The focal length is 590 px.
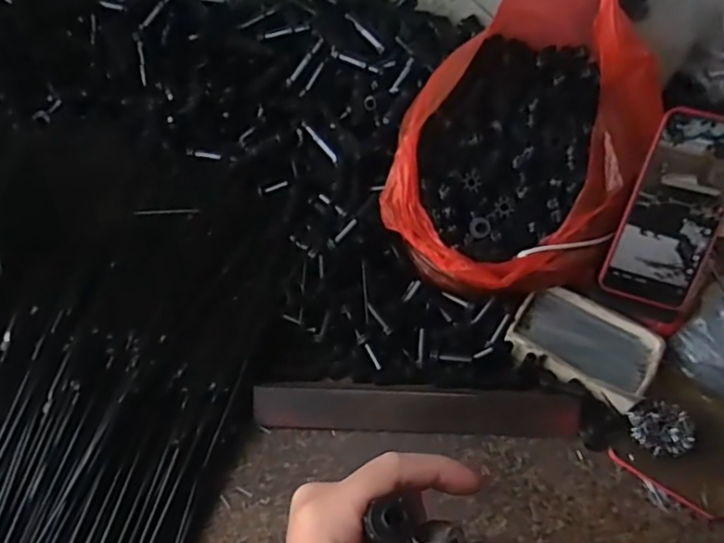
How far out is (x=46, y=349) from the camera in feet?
1.575

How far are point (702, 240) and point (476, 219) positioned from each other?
0.636ft

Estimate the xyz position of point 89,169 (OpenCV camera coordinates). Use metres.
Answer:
(-0.282, -0.101, 0.612)

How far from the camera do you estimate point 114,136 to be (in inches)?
25.74

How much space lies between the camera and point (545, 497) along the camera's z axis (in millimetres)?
481

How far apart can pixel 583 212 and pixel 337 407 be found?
0.928 feet

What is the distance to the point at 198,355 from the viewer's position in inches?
19.91

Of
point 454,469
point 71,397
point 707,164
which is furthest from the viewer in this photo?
point 707,164

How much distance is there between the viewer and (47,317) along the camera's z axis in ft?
1.622

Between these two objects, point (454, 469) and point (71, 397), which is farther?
point (71, 397)

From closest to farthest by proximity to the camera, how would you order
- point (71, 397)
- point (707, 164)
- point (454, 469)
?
point (454, 469), point (71, 397), point (707, 164)

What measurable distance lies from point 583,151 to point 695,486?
309mm

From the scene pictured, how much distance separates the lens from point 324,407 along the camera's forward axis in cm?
51.0

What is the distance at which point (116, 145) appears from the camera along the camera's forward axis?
64.4 centimetres

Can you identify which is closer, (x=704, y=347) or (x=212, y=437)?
(x=212, y=437)

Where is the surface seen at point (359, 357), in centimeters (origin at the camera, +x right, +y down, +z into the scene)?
(-0.4, 8.4, 54.8)

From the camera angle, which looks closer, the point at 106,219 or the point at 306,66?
the point at 106,219

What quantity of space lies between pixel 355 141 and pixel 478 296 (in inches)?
8.02

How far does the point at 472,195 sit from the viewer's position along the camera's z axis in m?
0.572

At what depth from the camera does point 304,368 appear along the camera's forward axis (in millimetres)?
543

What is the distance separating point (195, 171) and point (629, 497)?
51.3cm

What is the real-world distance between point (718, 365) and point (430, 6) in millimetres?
546

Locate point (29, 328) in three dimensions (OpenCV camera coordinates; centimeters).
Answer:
(-28.2, 5.0, 48.6)
